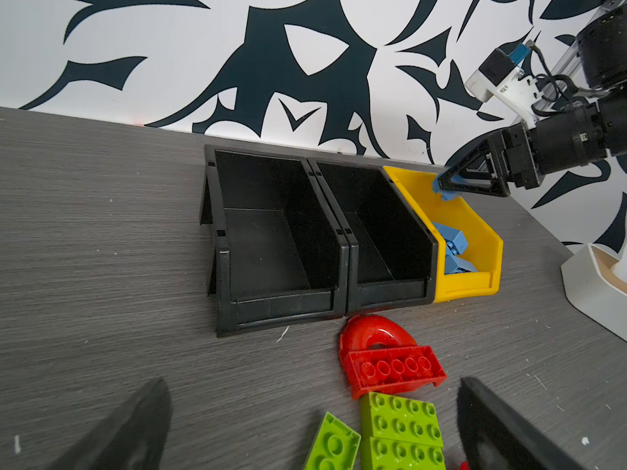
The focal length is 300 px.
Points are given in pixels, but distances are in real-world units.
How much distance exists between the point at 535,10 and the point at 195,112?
0.67m

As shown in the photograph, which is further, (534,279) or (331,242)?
(534,279)

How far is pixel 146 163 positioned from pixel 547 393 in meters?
0.56

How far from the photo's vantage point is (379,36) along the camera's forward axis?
0.51 m

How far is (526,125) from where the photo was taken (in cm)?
34.5

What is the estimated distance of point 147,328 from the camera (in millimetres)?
253

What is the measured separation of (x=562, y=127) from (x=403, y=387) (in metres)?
0.30

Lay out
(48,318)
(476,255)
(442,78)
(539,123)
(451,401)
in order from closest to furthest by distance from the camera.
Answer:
(48,318) < (451,401) < (539,123) < (476,255) < (442,78)

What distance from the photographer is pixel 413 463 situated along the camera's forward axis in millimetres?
236

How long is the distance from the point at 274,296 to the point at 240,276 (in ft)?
0.21

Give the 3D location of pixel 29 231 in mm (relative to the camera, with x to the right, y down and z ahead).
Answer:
(-269, -3, 276)

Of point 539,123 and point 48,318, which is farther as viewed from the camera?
point 539,123

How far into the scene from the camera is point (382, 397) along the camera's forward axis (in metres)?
0.26

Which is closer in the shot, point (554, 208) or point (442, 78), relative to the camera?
point (442, 78)

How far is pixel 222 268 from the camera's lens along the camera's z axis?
0.23 metres

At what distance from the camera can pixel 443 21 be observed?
1.736ft

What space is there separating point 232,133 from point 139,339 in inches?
15.03

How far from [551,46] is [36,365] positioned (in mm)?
953

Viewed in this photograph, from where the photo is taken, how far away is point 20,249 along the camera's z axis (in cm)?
26.2

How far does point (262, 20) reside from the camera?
0.43 metres

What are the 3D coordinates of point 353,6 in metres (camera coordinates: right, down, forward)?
(0.063, -0.339, 0.465)

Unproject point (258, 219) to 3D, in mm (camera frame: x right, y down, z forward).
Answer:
(-71, -19, 383)

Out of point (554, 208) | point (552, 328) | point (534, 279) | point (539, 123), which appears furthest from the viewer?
point (554, 208)
